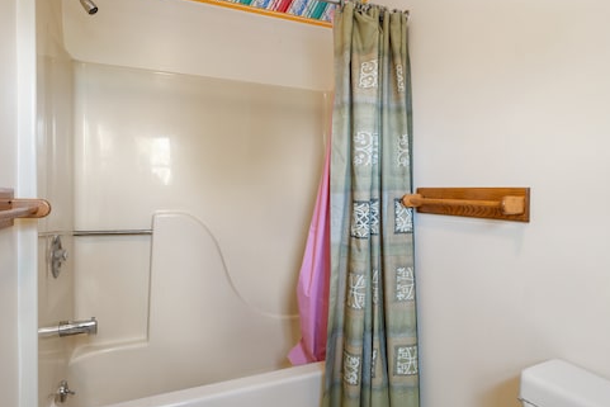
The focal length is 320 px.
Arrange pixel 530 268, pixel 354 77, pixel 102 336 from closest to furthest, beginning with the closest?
1. pixel 530 268
2. pixel 354 77
3. pixel 102 336

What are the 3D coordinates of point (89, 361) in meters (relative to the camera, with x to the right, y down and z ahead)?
(-1.01, 0.74, 1.49)

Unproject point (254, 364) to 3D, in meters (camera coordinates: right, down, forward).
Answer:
(-0.29, 0.91, 1.80)

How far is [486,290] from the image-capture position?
1.09 meters

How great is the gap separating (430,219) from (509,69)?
59 cm

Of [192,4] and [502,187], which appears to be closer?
[502,187]

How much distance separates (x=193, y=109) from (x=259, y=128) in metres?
0.38

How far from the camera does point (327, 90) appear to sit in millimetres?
2006

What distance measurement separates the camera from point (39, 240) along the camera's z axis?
1.00 m

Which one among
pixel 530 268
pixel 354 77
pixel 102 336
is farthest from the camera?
pixel 102 336

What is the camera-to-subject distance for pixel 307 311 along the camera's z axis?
4.76 feet

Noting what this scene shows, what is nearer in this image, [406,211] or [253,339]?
[406,211]

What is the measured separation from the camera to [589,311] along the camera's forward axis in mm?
826

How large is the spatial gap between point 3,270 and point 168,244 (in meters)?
0.85

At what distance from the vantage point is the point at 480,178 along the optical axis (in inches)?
43.8

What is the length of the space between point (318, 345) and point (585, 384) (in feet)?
3.17

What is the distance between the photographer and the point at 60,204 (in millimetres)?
1318

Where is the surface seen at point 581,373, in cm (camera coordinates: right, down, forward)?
(68, 42, 80)

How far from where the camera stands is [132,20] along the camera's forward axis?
1600 millimetres

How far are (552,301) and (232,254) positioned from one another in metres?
1.46

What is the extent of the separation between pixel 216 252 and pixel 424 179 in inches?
44.8

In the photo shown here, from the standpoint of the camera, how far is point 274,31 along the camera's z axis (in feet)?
6.20

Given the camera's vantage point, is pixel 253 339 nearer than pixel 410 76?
No
